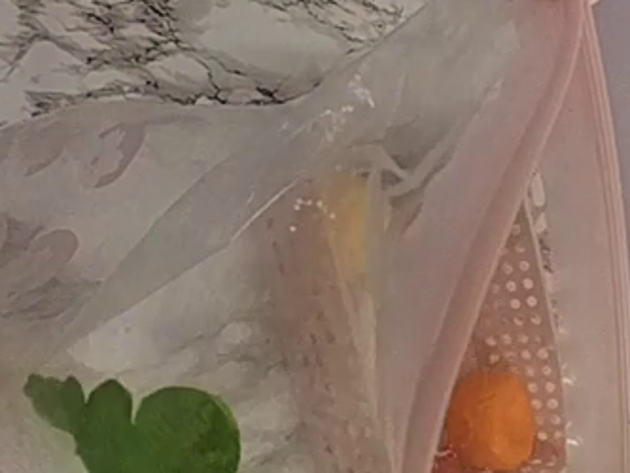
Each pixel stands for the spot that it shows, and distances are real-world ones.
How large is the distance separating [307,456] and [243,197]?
158 mm

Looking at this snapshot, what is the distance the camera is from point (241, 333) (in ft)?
1.204

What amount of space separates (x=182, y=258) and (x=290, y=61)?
18.3 centimetres

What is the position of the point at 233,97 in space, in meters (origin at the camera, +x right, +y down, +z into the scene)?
(-0.056, -0.093, 0.422)

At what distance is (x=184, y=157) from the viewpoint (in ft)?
1.240

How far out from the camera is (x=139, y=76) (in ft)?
1.244

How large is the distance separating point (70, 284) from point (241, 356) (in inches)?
4.11

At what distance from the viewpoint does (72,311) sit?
325 mm

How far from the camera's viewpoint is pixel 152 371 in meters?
0.336

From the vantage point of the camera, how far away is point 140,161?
0.363 m

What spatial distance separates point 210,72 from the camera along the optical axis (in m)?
0.414

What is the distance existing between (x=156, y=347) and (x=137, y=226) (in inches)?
2.67

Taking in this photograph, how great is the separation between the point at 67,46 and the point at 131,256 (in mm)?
130

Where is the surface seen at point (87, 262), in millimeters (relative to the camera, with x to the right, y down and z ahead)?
(-124, 15, 335)

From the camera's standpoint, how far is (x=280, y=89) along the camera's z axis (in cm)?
45.0

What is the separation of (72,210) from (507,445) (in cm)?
35.2

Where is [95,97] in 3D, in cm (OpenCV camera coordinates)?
(-13.2, -8.0, 36.0)

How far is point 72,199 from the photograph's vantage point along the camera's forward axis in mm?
338
